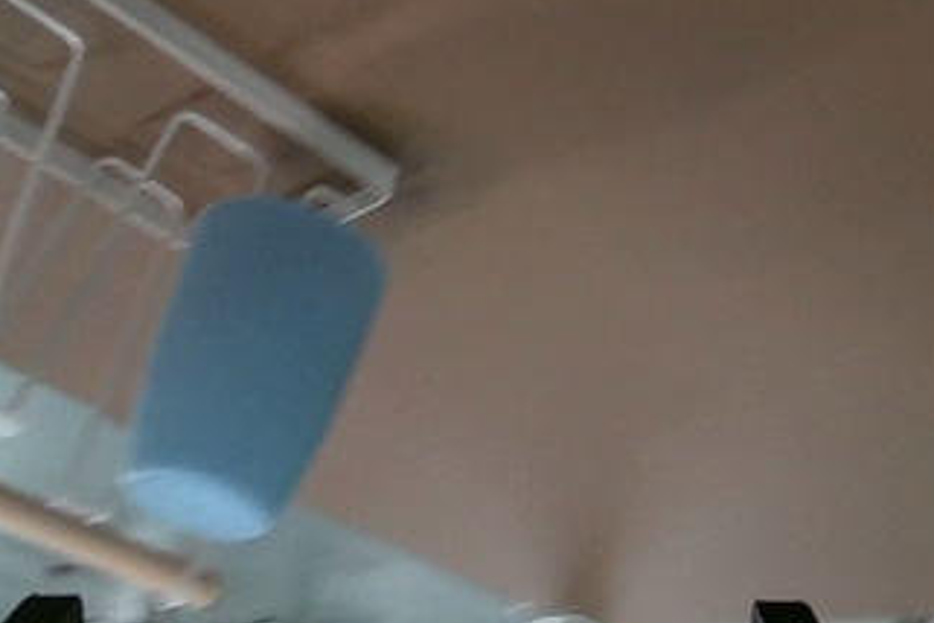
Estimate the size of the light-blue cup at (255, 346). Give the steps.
True size ≈ 12.1 cm
Edge pixels: (185, 531), (309, 208)
Size in pixels = √((309 - 185)² + (531 - 208)²) = 346 px
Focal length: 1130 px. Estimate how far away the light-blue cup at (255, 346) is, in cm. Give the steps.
Depth = focal length × true size / size in pixels = 1130 × 12.1 / 346 = 39.5 cm
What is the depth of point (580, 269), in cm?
51.7
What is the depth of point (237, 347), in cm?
38.5
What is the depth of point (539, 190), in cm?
47.1
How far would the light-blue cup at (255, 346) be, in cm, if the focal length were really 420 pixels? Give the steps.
Depth = focal length × true size / size in pixels = 420 × 12.1 / 346 = 14.7 cm
